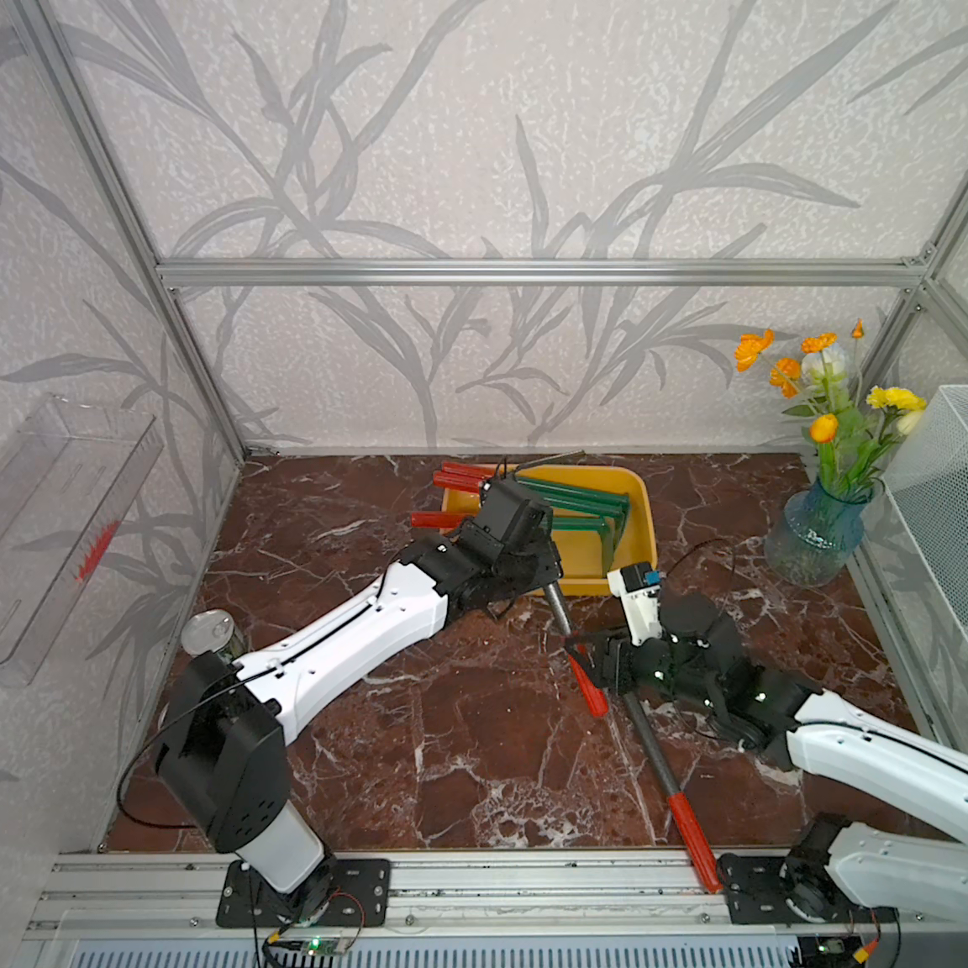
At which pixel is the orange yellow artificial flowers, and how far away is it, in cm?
(849, 432), 89.1 cm
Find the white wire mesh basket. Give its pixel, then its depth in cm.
(967, 502), 99.1 cm
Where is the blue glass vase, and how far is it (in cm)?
(825, 517), 93.2 cm
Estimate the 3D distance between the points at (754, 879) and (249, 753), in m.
0.652
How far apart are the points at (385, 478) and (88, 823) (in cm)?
68.5
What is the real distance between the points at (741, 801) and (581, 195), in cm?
87.2
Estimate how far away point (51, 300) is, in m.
0.777
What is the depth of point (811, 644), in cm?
97.2
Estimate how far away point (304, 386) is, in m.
1.156
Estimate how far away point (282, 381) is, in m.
1.146
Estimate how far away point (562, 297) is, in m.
1.025
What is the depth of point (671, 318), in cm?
106.1
